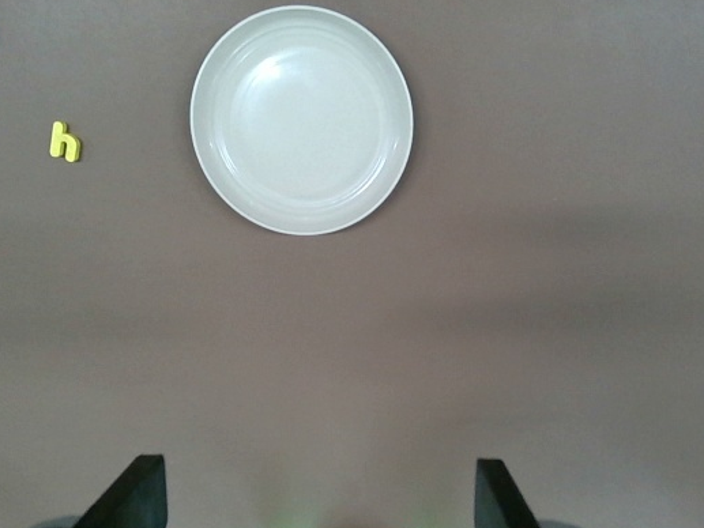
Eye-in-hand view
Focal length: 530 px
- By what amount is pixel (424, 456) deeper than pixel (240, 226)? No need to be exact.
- 9 centimetres.
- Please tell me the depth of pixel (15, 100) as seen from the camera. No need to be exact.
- 49 centimetres.
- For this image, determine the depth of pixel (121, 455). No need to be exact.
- 62 centimetres.
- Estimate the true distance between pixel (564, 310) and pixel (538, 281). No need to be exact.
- 5 centimetres.
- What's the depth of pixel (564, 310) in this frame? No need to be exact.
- 56 centimetres.
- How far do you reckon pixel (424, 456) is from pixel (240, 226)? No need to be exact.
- 34 centimetres.
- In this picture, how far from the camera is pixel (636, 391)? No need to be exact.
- 59 centimetres.
